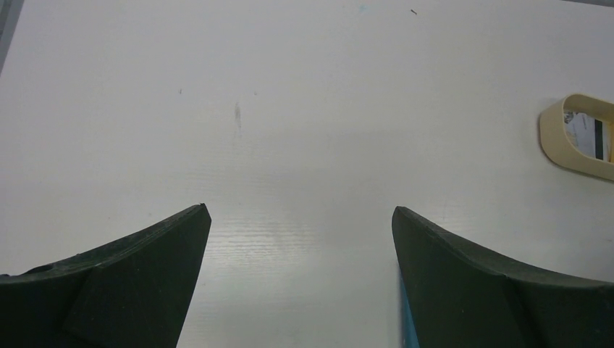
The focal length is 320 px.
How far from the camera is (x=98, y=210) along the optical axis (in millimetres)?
326

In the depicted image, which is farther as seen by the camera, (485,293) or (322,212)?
(322,212)

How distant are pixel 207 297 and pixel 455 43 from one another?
0.50 m

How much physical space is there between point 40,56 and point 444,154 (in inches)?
20.15

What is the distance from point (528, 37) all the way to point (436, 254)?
1.936 ft

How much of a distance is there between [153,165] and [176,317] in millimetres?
274

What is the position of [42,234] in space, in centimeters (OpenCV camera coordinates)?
(-26.9, 5.7, 31.0)

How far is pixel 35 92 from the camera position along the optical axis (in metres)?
0.35

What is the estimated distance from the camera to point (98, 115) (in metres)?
0.36

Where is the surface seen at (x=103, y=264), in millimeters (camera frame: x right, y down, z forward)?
(-52, 22, 78)

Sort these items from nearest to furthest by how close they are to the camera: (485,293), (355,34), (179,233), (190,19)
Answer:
1. (485,293)
2. (179,233)
3. (190,19)
4. (355,34)

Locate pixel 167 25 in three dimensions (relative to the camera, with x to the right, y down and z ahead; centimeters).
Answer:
(-18.8, -20.0, 40.8)

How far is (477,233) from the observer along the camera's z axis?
393 mm

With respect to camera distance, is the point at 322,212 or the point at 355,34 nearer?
the point at 322,212

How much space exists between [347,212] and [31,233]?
0.33 metres

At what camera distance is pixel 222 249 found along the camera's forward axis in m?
0.34

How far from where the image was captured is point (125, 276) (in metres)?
0.08

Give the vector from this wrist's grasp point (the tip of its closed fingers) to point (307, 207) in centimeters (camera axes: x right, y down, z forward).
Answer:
(0.0, 1.8, 21.6)

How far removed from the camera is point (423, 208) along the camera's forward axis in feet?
1.28

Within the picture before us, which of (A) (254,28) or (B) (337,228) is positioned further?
(A) (254,28)

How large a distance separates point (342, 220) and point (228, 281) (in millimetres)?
142

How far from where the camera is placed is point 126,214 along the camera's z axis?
1.080 feet

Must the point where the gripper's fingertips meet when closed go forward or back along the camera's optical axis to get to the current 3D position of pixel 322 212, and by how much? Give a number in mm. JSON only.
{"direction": "forward", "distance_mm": 217}

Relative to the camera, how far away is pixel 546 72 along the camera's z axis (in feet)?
1.64

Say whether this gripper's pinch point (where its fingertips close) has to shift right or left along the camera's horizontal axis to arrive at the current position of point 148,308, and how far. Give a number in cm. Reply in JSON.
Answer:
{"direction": "left", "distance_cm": 4.5}

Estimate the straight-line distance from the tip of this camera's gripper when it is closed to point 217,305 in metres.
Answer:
0.22

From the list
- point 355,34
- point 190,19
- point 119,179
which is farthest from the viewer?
point 355,34
